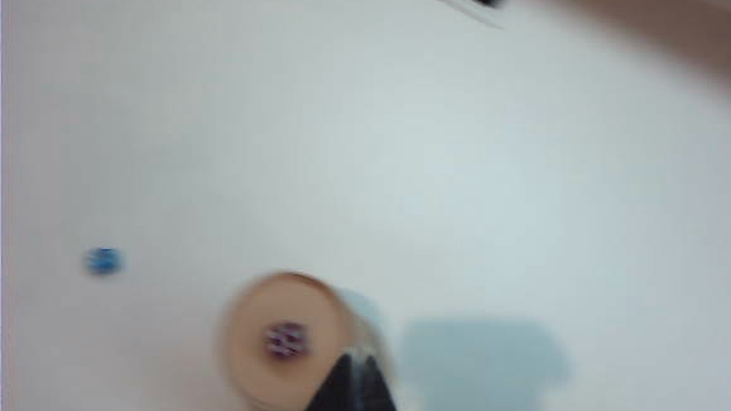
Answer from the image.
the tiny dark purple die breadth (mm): 16
